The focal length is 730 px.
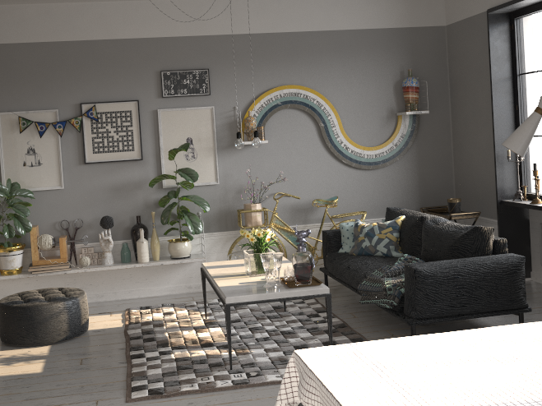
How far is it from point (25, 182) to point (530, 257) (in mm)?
4976

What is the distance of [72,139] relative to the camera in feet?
23.5

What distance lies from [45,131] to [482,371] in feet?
18.6

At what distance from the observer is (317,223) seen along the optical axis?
7748 mm

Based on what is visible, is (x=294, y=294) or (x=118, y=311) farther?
(x=118, y=311)

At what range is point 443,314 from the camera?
516 centimetres

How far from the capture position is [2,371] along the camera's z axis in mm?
5182

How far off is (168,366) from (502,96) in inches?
162

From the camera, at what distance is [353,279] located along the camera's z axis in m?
6.20

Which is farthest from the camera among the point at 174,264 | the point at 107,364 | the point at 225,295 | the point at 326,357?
the point at 174,264

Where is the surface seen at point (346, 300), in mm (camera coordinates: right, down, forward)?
(693, 892, 6778)

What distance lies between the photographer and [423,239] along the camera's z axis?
607 centimetres

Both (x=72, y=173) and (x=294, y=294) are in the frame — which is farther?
(x=72, y=173)

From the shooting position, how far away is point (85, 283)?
23.9 feet

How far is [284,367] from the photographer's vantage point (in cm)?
488

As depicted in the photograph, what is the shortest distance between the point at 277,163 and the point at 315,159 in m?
0.41

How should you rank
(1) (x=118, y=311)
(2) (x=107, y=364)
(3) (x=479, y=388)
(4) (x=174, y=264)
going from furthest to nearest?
(4) (x=174, y=264)
(1) (x=118, y=311)
(2) (x=107, y=364)
(3) (x=479, y=388)

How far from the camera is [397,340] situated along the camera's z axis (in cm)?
270

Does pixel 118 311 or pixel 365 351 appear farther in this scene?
pixel 118 311

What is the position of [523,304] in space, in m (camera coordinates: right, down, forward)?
(1.79, 0.72, 5.29)

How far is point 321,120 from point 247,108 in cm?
78

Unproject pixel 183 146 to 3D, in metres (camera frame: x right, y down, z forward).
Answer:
(-0.85, -0.55, 7.04)

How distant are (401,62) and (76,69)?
3409mm
